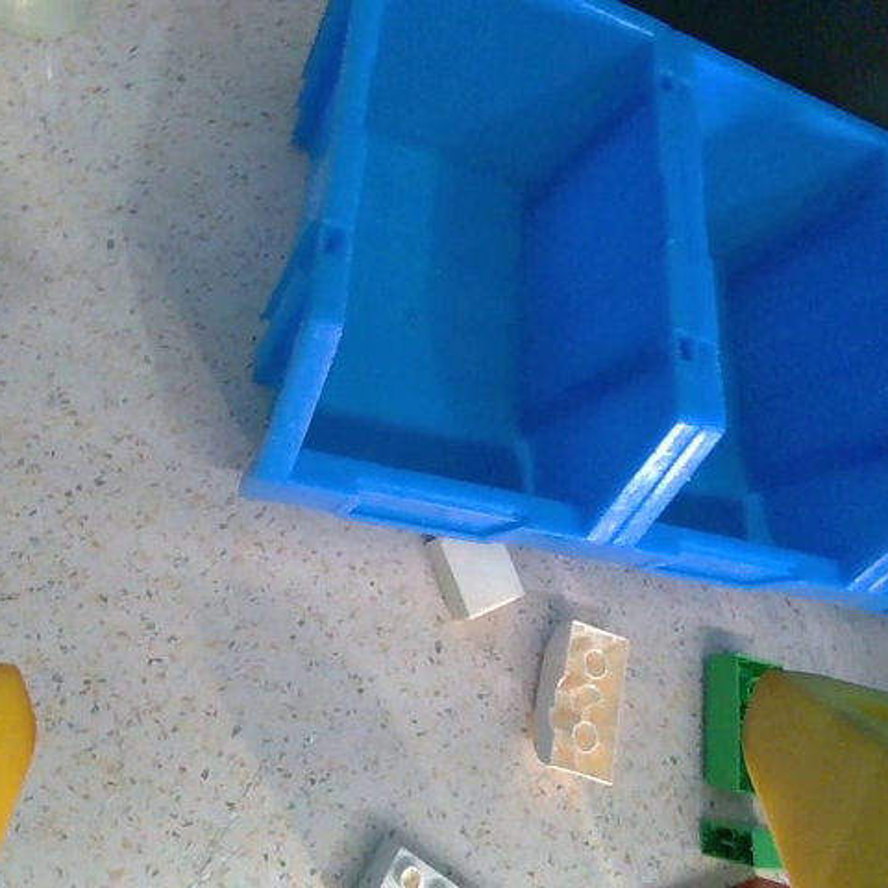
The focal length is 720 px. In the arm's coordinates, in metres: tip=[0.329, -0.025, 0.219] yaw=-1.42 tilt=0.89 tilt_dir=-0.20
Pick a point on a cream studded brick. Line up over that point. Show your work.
Cream studded brick: at (578, 700)
Where the gripper would land: (171, 703)
Error right in the picture ~ 0.173 m
Error up in the picture ~ 0.002 m
Picture right, in the arm's axes = (cos(yaw), sin(yaw)) = (cos(-1.42), sin(-1.42)) = (0.150, -0.989)
Picture up, in the arm's axes = (-sin(yaw), cos(yaw)) = (0.989, 0.150)
Move = error right * picture right + error up * picture up = 0.173 * (0.150, -0.989) + 0.002 * (0.989, 0.150) = (0.028, -0.171) m
New position = tip + move = (0.329, -0.025) + (0.028, -0.171) = (0.357, -0.196) m
Length of the move = sqrt(0.028**2 + (-0.171)**2) = 0.173 m
Lined up before the move (within 0.02 m)? 0.173 >= 0.02, so no
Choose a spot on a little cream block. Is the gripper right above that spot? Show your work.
Little cream block: at (476, 574)
Where the gripper would land: (171, 703)
Error right in the picture ~ 0.126 m
Error up in the picture ~ 0.056 m
Picture right, in the arm's axes = (cos(yaw), sin(yaw)) = (cos(-1.42), sin(-1.42)) = (0.150, -0.989)
Picture up, in the arm's axes = (-sin(yaw), cos(yaw)) = (0.989, 0.150)
Move = error right * picture right + error up * picture up = 0.126 * (0.150, -0.989) + 0.056 * (0.989, 0.150) = (0.074, -0.116) m
New position = tip + move = (0.329, -0.025) + (0.074, -0.116) = (0.403, -0.141) m
Length of the move = sqrt(0.074**2 + (-0.116)**2) = 0.138 m
Lined up (within 0.02 m)? 0.138 >= 0.02, so no
